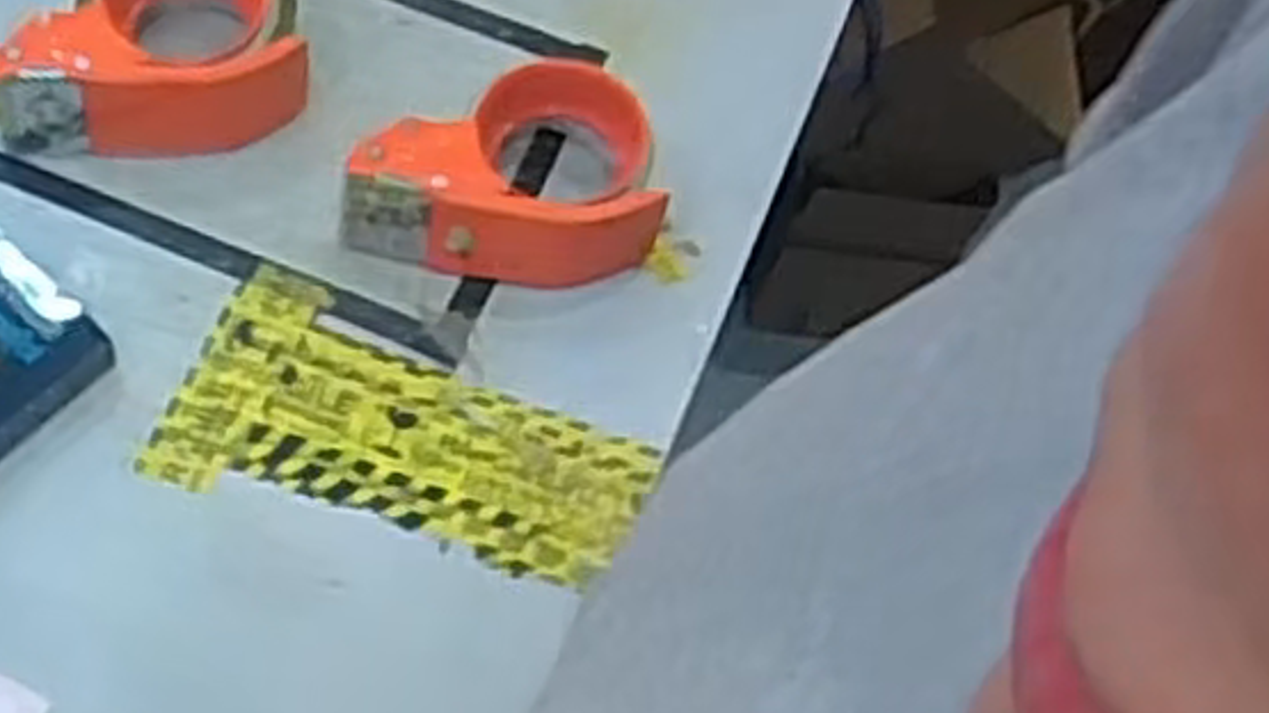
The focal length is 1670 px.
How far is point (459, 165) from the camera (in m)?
0.749
